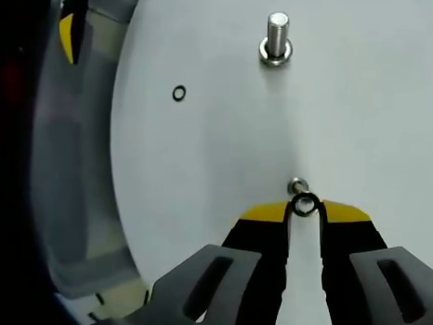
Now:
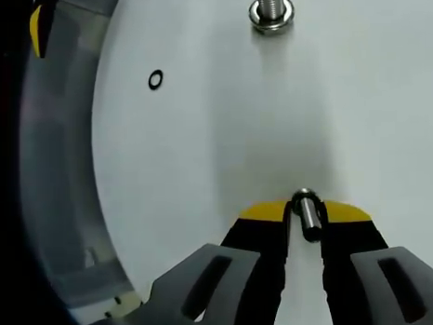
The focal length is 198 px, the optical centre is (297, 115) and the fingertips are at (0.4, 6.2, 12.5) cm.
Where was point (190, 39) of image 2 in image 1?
[208, 61]
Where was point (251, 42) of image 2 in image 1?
[259, 70]
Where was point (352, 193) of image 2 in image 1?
[338, 191]
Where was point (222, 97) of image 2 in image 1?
[236, 113]
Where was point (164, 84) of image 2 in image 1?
[186, 98]
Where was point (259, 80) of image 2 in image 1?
[266, 103]
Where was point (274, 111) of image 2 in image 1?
[277, 127]
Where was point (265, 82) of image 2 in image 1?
[270, 105]
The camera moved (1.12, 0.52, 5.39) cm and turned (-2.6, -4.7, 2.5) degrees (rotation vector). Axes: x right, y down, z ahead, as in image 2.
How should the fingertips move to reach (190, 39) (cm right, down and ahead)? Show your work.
Match in image 1: (208, 61)
Lens distortion: too large to triangulate
Depth by eye ≈ 14.9 cm
Right of the camera ≈ -9.5 cm
Down from the camera ≈ -6.8 cm
Offset = (right, down, depth) - fingertips = (-9.5, -6.8, 14.9) - (0.4, 6.2, 12.5) = (-9.9, -13.0, 2.4) cm
Between the fingers? no
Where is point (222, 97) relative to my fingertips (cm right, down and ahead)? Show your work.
Match in image 1: (236, 113)
Lens distortion: small
Without the rotation = (236, 113) rotated by (2.6, 4.7, -2.5) degrees = (253, 106)
Shift in x = 253 - 222 = 31 px
Pixels from centre = 253 - 297 = -44 px
Depth = (focal length * move right - pixels from centre * move ahead) / shift = (198 * 1.12 - (-44) * 5.39) / 31 = (221.76 - (-237.16)) / 31 = 458.92 / 31 = 14.8 cm
Right of the camera ≈ -5.9 cm
Down from the camera ≈ -1.5 cm
Offset = (right, down, depth) - fingertips = (-5.9, -1.5, 14.8) - (0.4, 6.2, 12.5) = (-6.3, -7.7, 2.3) cm
Between the fingers? no
